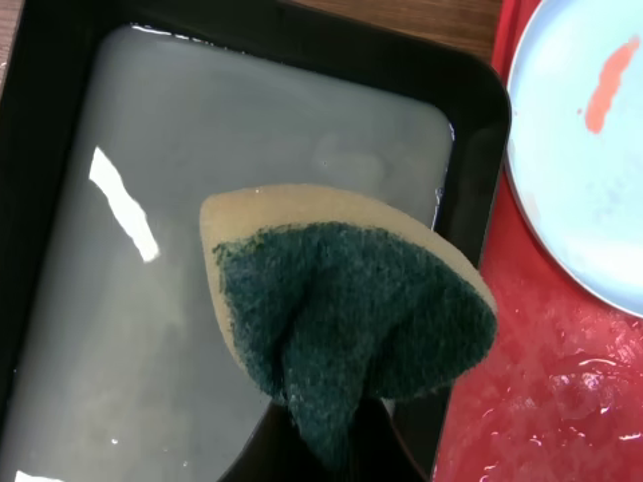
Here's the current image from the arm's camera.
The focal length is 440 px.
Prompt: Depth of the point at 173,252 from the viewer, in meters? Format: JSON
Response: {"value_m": 0.198}

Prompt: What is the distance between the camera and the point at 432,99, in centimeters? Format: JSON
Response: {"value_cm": 20.3}

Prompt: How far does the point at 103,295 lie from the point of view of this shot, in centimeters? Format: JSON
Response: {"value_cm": 19.5}

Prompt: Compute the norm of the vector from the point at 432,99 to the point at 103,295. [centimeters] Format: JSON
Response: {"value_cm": 17.5}

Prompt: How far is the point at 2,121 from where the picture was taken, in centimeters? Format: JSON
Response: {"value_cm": 15.4}

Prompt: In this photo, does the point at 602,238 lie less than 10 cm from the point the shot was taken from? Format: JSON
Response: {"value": false}

